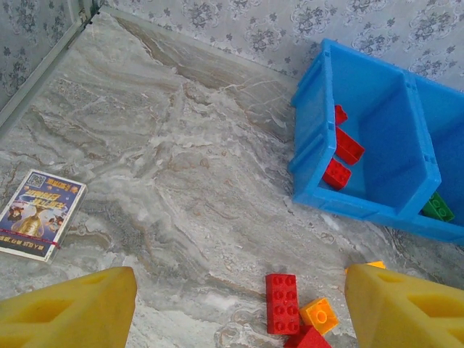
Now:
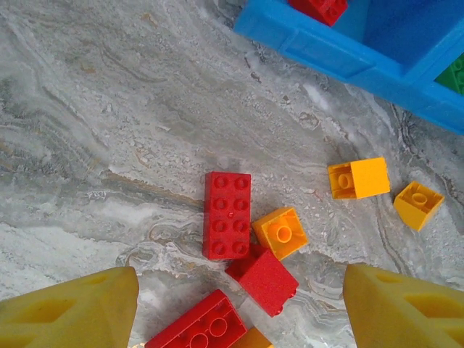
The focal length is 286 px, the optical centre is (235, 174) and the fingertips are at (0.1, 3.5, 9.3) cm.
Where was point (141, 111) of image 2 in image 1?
[225, 236]
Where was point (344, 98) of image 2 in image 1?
[348, 222]
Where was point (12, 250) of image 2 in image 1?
[156, 325]
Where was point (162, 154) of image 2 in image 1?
[238, 263]
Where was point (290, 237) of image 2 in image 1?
[326, 319]
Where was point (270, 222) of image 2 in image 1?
[311, 308]
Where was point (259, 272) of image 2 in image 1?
[308, 343]
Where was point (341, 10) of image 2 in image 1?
[348, 176]
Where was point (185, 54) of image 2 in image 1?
[248, 201]
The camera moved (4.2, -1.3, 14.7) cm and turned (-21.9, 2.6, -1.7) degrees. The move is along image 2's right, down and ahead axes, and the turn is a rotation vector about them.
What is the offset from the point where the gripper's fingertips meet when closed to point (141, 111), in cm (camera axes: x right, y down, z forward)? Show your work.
In image 1: (225, 236)
Lens distortion: small
Without the rotation = (225, 236) rotated by (21.9, -2.6, 1.7) degrees = (212, 125)
Shift in x = 212 - 141 = 71 px
Pixels from centre = 212 - 235 = -23 px
Depth = (focal length * move right - pixels from centre * move ahead) / shift = (286 * 4.2 - (-23) * 14.7) / 71 = (1201.2 - (-338.1)) / 71 = 1539.3 / 71 = 21.7 cm
Right of the camera = (x - centre x) * depth / focal length = (141 - 235) * 21.7 / 286 = -7.1 cm
Down from the camera = (y - centre y) * depth / focal length = (111 - 174) * 21.7 / 286 = -4.8 cm
Offset = (right, down, depth) - fingertips = (-7.1, -4.8, 21.7) - (0.1, 3.5, 9.3) = (-7.2, -8.3, 12.4) cm
Is that point where the fingertips would close? no
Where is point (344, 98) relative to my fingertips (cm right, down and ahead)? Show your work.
In image 1: (348, 222)
Lens distortion: small
Without the rotation = (348, 222) rotated by (21.9, -2.6, 1.7) degrees = (334, 115)
Shift in y = 115 - 98 = 17 px
Pixels from centre = 115 - 174 = -59 px
Depth = (focal length * move down - pixels from centre * move ahead) / shift = (286 * (-1.3) - (-59) * 14.7) / 17 = (-371.8 - (-867.3)) / 17 = 495.5 / 17 = 29.1 cm
Right of the camera = (x - centre x) * depth / focal length = (344 - 235) * 29.1 / 286 = 11.1 cm
Down from the camera = (y - centre y) * depth / focal length = (98 - 174) * 29.1 / 286 = -7.7 cm
Offset = (right, down, depth) - fingertips = (11.1, -7.7, 29.1) - (0.1, 3.5, 9.3) = (11.0, -11.2, 19.8) cm
Is that point where the fingertips would close? no
